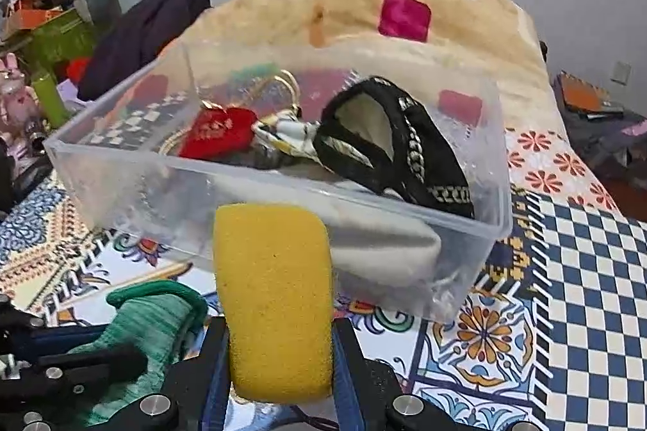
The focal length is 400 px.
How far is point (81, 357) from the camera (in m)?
0.148
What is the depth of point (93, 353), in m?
0.154
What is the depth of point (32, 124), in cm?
93.5
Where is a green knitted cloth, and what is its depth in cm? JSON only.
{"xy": [157, 317], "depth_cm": 18.2}
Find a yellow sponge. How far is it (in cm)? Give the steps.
Location: (271, 251)
Opposite edges: (267, 204), (286, 402)
Size in pixels = √((286 - 267)² + (402 - 204)²) = 199 px
Physical size ≈ 6.3 cm
Depth = focal length × physical size / size in pixels = 400 × 6.3 / 199 = 12.7 cm
